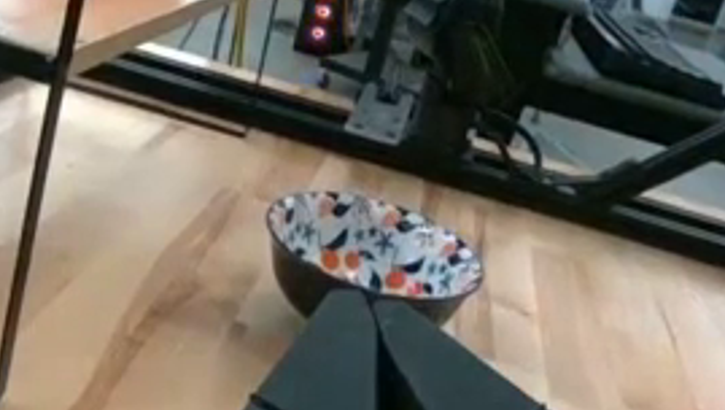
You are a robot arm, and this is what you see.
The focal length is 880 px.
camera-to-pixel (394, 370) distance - 85 millimeters
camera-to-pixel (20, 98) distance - 835 millimeters
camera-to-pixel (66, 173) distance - 719 millimeters
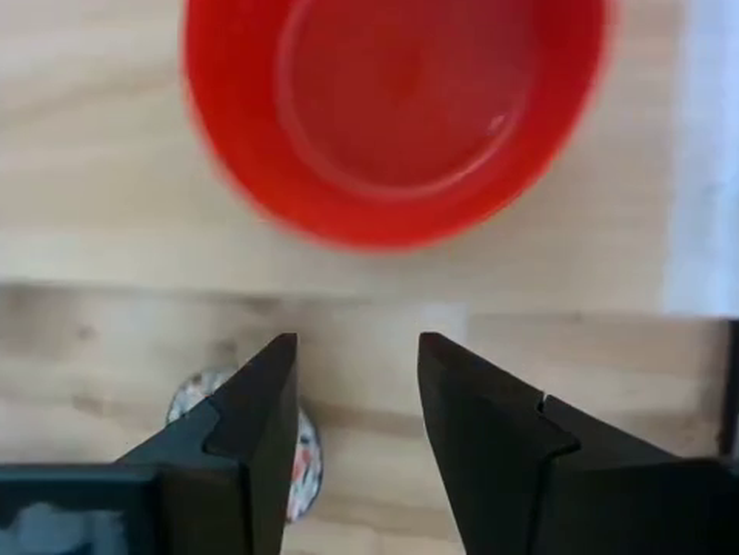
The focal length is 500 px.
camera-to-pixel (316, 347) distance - 380 millimeters
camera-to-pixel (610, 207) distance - 181 millimeters
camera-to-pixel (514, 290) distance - 195 millimeters
